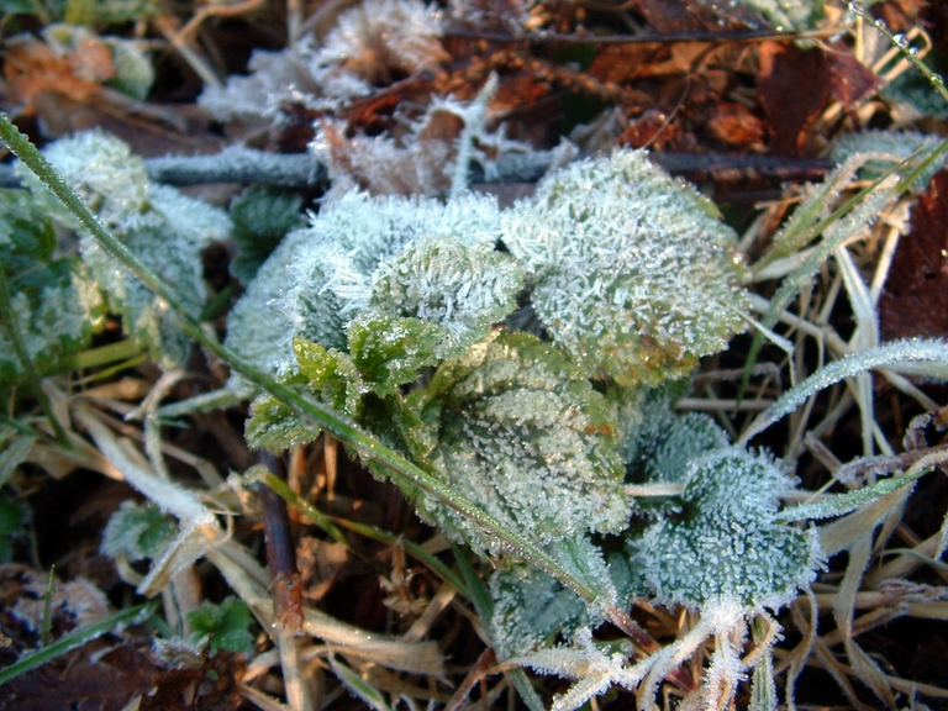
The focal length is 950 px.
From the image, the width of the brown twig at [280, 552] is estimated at 0.4 centimeters.
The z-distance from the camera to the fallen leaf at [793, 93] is 16.3 centimeters.
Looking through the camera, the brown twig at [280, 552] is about 14.1 centimeters away.
